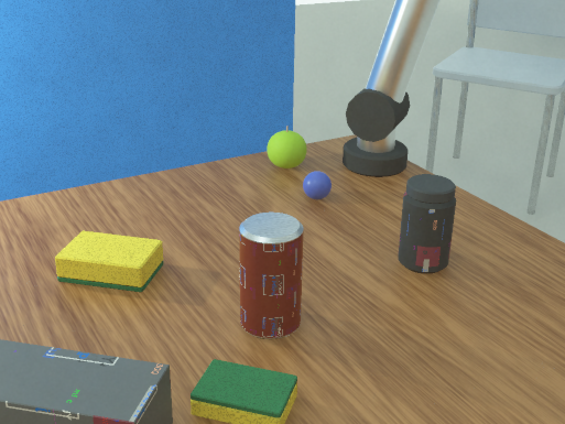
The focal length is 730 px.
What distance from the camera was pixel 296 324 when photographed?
787 mm

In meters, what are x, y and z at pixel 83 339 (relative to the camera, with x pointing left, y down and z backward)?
(0.207, 0.133, -0.780)

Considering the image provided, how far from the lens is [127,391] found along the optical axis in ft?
1.991

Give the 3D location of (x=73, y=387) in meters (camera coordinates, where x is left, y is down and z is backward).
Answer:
(0.170, 0.143, -0.612)

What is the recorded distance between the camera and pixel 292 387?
0.676 meters

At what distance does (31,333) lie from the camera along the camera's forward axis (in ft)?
2.591

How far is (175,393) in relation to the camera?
70.4 cm

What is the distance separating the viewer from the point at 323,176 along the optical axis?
107.8 cm

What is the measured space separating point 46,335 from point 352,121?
58.7 cm

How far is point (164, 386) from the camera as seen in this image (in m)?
0.633

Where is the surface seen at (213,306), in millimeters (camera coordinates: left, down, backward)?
(78, 107, -837)

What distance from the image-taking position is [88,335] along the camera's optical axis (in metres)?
0.787

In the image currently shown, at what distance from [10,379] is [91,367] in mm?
64

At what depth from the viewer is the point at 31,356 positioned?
2.126 ft
